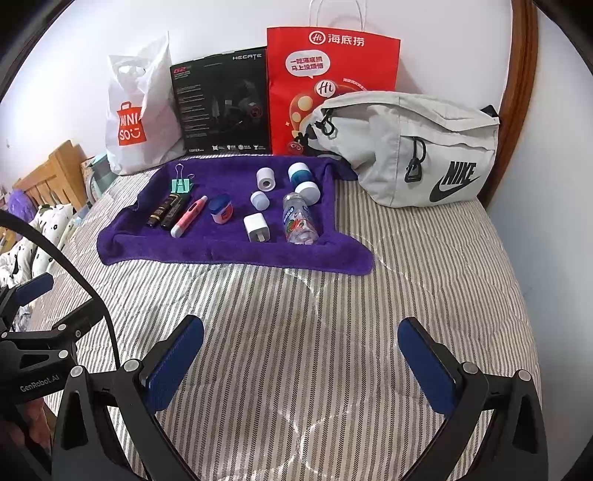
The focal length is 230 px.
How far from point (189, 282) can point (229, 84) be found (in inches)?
14.42

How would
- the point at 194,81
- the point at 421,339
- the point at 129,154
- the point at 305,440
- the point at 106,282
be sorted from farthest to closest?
1. the point at 129,154
2. the point at 194,81
3. the point at 106,282
4. the point at 305,440
5. the point at 421,339

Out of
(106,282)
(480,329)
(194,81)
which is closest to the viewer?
(480,329)

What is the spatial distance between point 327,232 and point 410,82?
1.369 ft

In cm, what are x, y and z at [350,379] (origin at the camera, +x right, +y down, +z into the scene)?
(4.6, 12.2, 18.9)

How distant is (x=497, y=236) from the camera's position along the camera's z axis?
0.317m

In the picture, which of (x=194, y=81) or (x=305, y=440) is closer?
(x=305, y=440)

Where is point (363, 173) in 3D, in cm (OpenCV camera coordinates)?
(9.9, -12.5, 34.2)

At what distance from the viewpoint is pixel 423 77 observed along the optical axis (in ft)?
1.108

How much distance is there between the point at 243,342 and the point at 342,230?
197mm

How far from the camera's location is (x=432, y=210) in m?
0.349

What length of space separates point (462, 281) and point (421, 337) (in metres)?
0.245

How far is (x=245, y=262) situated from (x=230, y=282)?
3.0cm

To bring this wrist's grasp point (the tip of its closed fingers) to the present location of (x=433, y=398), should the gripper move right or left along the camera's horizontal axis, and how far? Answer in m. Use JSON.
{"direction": "right", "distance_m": 0.051}

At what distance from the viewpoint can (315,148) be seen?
1.346ft

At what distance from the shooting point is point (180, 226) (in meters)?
0.294

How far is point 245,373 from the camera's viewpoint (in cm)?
19.2

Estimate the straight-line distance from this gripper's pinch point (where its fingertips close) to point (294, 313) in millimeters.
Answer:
112

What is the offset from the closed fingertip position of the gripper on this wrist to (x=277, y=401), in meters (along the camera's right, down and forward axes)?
(-0.024, 0.101, 0.046)

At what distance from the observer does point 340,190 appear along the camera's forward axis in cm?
37.3

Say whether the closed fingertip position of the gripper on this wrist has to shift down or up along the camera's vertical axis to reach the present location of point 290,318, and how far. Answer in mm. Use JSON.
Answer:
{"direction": "down", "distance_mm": 35}

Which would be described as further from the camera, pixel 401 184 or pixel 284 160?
pixel 284 160

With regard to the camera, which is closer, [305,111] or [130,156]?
[305,111]

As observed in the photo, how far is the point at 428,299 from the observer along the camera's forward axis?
9.59 inches

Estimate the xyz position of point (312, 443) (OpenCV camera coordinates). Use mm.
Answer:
(10, 172, 149)

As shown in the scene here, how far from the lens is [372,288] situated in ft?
0.836
